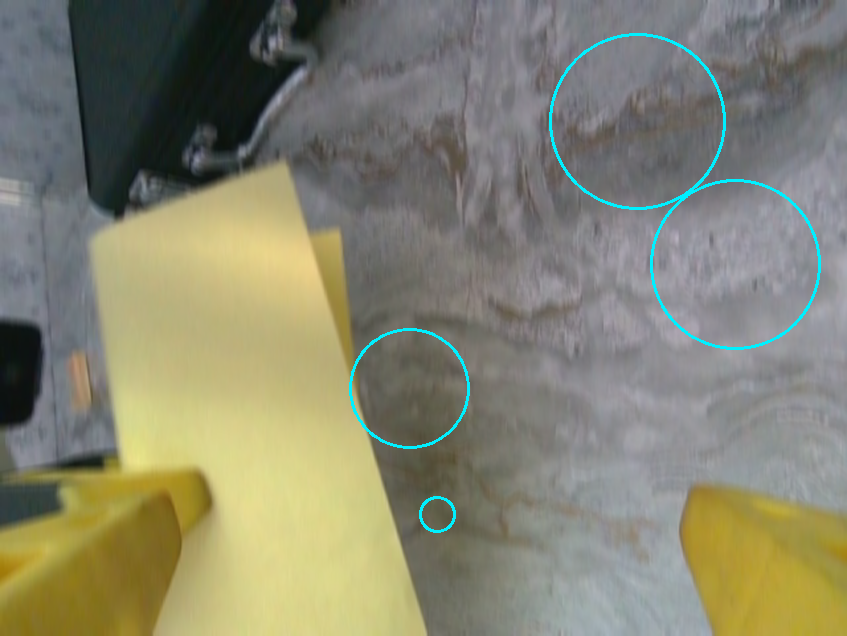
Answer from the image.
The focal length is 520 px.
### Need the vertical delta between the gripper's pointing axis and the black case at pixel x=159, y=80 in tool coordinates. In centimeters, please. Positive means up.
+7.0

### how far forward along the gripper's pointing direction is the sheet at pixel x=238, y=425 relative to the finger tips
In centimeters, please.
7.2

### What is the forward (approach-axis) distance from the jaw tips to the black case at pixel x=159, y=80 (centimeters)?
24.2

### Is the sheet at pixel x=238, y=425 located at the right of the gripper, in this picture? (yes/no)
no

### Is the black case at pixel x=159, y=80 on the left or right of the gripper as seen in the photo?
left

